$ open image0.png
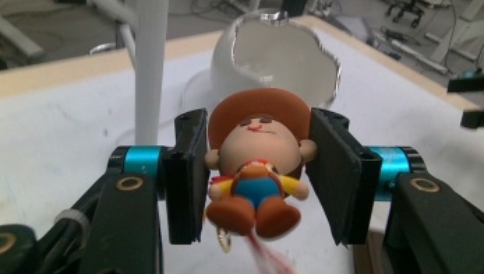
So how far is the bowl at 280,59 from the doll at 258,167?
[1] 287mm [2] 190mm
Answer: 1
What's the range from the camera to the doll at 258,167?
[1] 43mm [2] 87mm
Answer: 2
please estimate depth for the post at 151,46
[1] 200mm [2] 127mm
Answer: 1
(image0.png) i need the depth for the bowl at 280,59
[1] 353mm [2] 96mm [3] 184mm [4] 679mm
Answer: 1
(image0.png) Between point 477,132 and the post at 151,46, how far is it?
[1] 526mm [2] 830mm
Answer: 1
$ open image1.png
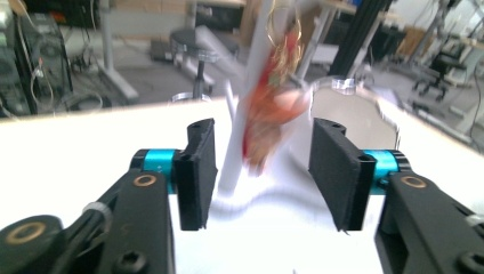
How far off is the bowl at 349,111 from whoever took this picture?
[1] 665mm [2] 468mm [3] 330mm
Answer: 3
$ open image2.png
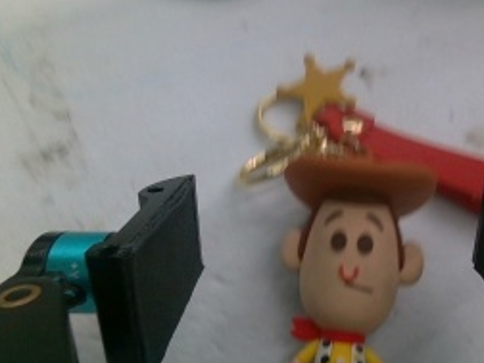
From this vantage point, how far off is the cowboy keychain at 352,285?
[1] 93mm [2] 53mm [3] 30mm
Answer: 1
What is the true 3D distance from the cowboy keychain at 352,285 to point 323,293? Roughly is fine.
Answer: 7mm
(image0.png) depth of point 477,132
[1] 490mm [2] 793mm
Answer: 1
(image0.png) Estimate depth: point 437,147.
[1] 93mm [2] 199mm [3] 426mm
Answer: 3
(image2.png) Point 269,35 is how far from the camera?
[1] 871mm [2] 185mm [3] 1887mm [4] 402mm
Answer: 2
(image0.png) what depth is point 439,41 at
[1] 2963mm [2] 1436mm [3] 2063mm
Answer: 1
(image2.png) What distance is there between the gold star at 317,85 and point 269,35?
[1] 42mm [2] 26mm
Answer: 1
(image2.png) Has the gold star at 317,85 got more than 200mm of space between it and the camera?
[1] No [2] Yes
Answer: 1
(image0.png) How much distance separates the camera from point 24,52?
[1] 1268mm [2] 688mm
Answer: 1
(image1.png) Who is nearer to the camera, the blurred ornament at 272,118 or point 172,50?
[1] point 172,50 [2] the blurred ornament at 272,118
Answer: 2
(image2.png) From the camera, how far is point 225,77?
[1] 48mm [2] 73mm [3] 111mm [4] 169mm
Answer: 4
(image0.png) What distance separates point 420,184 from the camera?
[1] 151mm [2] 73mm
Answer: 2
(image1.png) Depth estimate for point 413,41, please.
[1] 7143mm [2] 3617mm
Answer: 2
